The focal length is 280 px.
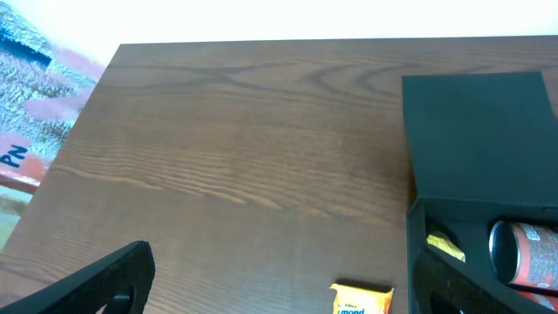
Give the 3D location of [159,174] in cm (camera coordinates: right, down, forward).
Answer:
(-22.2, 3.2, 51.5)

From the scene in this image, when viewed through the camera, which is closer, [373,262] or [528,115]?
[373,262]

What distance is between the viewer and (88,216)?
1.678 ft

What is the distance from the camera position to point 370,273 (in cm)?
37.1

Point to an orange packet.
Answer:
(358,298)

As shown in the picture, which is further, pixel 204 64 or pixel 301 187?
pixel 204 64

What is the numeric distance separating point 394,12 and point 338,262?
424mm

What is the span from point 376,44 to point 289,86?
0.599 feet

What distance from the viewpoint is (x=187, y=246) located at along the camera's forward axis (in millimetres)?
444

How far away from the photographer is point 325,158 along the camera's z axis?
455 millimetres

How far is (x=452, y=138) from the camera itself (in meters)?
0.393

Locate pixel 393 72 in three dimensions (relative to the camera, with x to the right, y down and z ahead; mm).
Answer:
(197, -148, 495)

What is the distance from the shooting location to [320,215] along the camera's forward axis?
41.8 cm

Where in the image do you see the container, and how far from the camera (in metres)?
(479,131), 0.402 metres

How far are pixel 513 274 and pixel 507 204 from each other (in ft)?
0.237

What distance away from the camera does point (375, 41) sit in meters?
0.534

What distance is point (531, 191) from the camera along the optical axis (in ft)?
0.990

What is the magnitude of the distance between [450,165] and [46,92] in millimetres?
981

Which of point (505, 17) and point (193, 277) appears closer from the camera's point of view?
point (193, 277)
